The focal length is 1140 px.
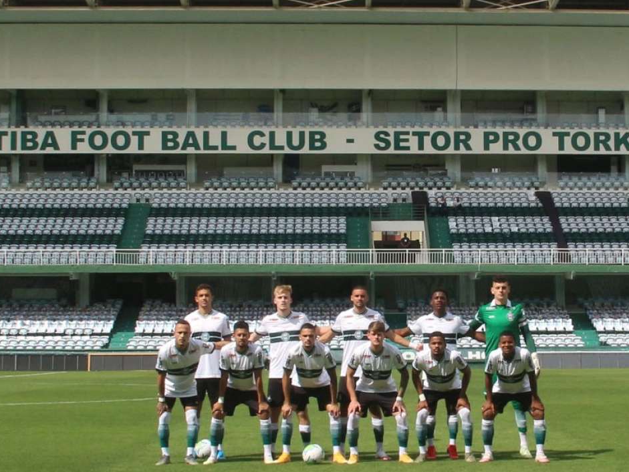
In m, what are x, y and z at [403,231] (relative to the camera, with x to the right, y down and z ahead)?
(3.73, -0.19, 47.80)

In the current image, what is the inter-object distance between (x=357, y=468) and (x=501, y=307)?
2.61 m

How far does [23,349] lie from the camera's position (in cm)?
4278

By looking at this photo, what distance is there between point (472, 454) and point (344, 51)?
36.7 metres

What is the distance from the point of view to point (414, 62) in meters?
49.2

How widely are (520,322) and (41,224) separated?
120 feet

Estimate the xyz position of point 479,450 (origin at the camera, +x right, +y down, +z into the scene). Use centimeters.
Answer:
(215, 279, 1492)

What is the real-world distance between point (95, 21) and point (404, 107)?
14204 mm

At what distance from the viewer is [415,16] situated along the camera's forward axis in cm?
4848

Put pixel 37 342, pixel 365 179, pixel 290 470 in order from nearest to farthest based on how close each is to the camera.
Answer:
pixel 290 470 < pixel 37 342 < pixel 365 179

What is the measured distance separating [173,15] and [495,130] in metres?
14.8

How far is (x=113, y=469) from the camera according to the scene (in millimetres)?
13731

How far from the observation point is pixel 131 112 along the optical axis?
170ft

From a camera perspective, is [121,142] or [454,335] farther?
[121,142]

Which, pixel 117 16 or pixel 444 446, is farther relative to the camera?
pixel 117 16

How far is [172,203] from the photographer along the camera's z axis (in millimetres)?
48934

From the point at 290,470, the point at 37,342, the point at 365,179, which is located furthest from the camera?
the point at 365,179

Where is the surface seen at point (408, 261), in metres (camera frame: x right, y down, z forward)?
(3.69, 1.01, 44.88)

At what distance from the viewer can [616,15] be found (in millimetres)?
48246

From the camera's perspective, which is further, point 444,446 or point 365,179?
point 365,179

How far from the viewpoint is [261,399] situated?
45.7 feet

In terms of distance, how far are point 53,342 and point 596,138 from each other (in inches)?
960

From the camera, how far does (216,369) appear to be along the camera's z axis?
1441 cm
